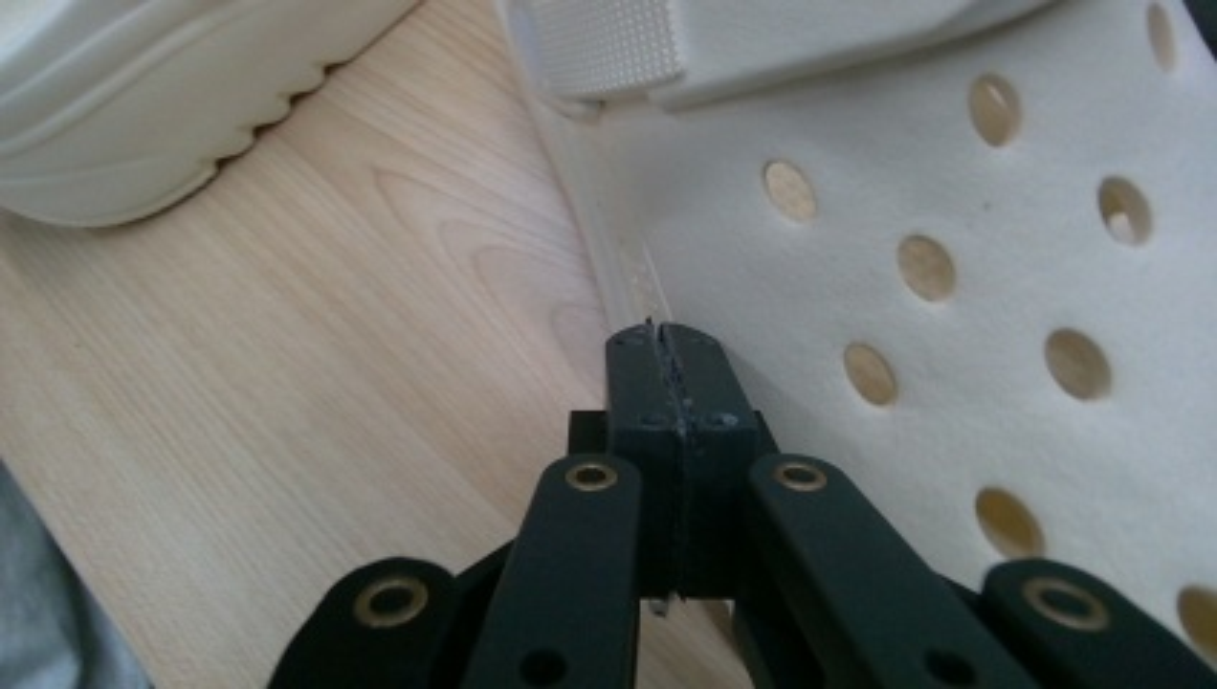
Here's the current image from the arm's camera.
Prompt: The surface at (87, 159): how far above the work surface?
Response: 2.7 centimeters

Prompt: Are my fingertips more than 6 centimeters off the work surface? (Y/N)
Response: N

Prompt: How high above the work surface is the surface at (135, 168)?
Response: 1.8 centimeters

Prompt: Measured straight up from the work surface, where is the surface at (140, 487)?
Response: 0.0 centimeters

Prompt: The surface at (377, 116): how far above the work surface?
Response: 0.0 centimeters

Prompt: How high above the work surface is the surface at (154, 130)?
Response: 2.4 centimeters

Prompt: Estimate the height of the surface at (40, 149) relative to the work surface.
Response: 3.5 centimeters

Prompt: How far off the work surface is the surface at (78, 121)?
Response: 3.6 centimeters

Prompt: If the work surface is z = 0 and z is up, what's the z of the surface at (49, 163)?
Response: 3.1 centimeters

